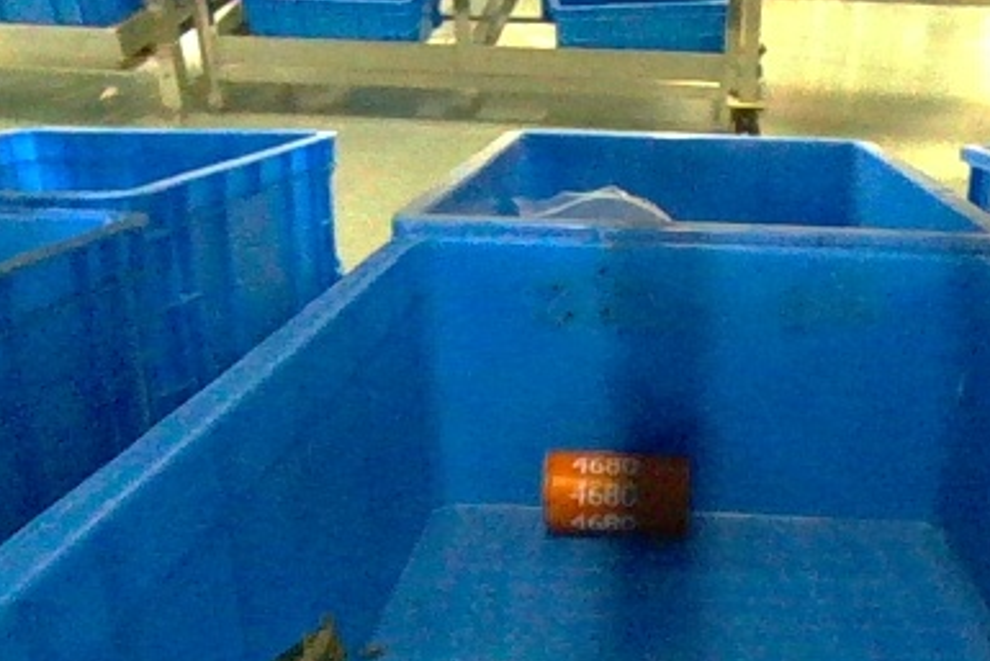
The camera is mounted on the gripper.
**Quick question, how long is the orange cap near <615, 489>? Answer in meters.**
0.077 meters

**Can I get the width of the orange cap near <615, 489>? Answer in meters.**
0.042 meters

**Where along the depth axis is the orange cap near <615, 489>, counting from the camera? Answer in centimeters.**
53.9 centimeters

